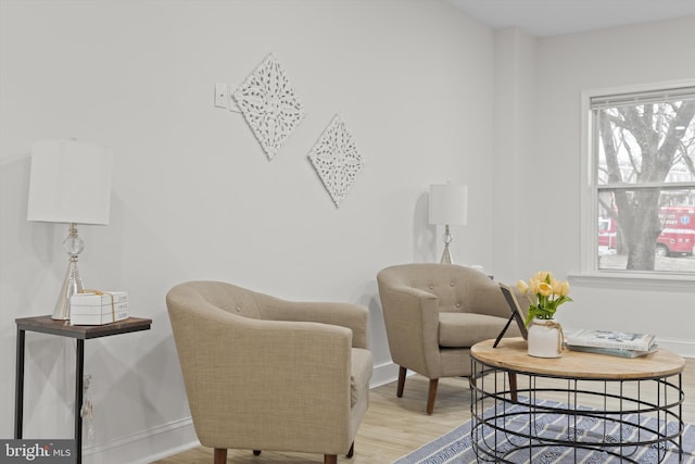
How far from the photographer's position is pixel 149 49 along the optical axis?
2.85 m

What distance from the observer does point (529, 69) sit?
6.04 metres

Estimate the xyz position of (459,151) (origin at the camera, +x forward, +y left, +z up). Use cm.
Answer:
(538, -91, 65)

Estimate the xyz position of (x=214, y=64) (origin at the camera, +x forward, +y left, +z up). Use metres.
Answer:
(3.16, 0.63, 0.80)

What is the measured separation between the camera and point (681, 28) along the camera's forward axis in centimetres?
550

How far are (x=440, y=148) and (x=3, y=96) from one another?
11.1ft

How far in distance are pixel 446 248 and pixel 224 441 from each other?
2.70 m

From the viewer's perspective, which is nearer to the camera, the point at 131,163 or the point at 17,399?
the point at 17,399

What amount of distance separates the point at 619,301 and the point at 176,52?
440 centimetres

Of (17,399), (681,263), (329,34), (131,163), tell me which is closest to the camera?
(17,399)

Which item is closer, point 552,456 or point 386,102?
point 552,456

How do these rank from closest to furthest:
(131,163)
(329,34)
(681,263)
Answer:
(131,163)
(329,34)
(681,263)

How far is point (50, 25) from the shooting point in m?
2.47

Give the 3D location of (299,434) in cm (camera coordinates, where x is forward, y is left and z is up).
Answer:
(240, 17, -73)

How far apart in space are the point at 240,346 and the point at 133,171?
933mm

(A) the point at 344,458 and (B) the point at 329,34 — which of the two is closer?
(A) the point at 344,458

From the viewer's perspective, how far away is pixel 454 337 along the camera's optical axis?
11.9ft

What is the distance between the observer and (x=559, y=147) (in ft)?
19.8

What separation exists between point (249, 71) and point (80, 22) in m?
0.95

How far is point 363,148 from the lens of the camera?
4.25m

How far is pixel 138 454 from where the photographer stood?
2.80m

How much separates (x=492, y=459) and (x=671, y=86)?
4025 mm

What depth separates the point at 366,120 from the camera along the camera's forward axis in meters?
4.30
